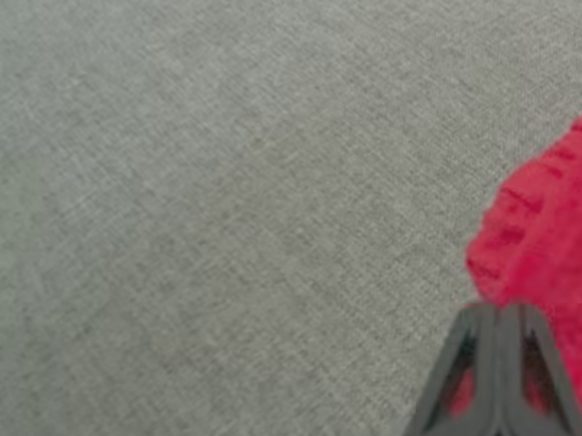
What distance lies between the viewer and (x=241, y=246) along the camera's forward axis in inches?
6.71

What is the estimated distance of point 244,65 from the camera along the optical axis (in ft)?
0.698

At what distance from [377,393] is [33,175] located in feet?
0.387

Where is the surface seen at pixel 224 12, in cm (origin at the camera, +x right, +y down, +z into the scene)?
(-1.9, -6.3, 23.4)

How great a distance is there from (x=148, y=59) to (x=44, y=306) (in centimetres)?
8.3

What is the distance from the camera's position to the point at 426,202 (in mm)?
161

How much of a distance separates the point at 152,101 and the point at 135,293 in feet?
0.212

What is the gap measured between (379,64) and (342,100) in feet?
0.054

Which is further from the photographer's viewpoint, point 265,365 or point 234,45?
point 234,45

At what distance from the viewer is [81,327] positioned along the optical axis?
0.561 feet

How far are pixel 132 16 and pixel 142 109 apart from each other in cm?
4.9

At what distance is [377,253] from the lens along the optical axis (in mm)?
156

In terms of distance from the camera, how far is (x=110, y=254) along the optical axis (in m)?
0.182

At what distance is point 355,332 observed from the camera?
144mm

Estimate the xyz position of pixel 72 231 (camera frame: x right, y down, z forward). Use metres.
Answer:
(-0.049, 0.003, 0.190)

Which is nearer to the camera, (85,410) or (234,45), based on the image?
(85,410)

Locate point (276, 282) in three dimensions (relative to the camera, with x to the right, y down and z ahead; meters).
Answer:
(-0.002, 0.014, 0.160)

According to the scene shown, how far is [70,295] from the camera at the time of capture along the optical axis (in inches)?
7.00

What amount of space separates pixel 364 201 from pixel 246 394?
5.0 cm

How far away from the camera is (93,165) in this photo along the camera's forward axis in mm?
204
